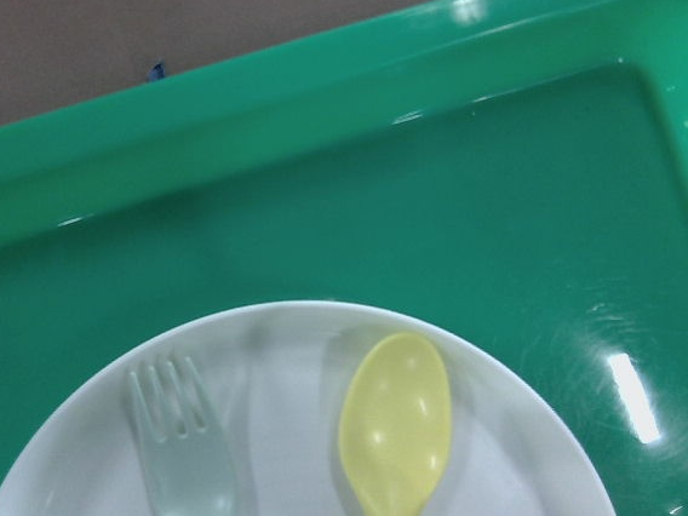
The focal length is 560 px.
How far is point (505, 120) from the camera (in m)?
0.184
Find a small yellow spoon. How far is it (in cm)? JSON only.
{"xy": [395, 414], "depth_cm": 16.3}
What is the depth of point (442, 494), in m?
0.173
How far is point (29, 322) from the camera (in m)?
0.174
